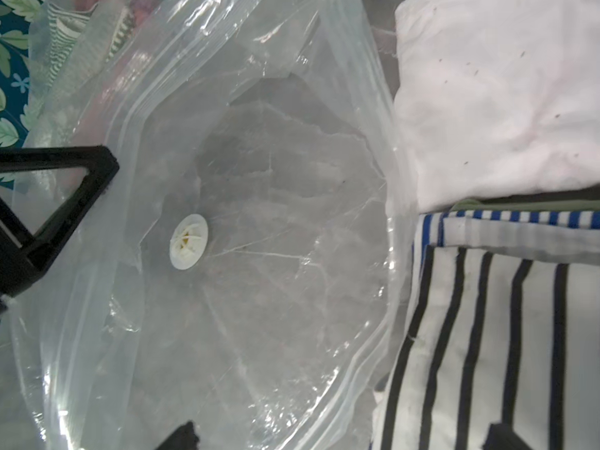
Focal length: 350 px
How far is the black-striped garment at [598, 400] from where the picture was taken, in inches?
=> 4.8in
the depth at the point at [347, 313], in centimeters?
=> 24.5cm
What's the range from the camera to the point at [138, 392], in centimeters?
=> 33.8cm
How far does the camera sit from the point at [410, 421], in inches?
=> 6.2in
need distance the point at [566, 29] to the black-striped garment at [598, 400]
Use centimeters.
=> 18.5cm
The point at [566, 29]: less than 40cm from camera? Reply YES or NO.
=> YES
